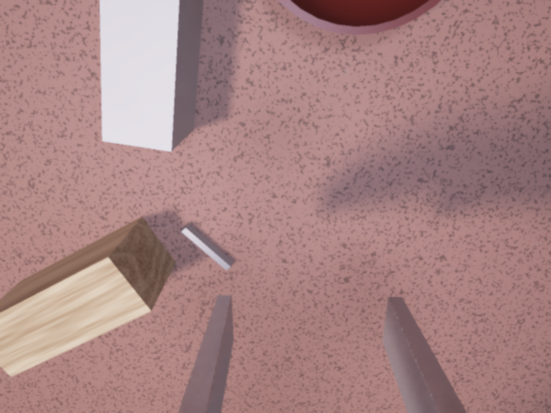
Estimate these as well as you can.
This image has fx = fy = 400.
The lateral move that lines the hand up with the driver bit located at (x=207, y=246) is 0.05 meters left.
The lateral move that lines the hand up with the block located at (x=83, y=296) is 0.11 meters left.
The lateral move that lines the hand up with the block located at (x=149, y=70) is 0.06 meters left.
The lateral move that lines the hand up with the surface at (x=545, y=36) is 0.11 meters right.
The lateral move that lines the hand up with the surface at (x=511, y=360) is 0.14 meters right.
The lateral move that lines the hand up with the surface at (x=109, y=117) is 0.08 meters left.
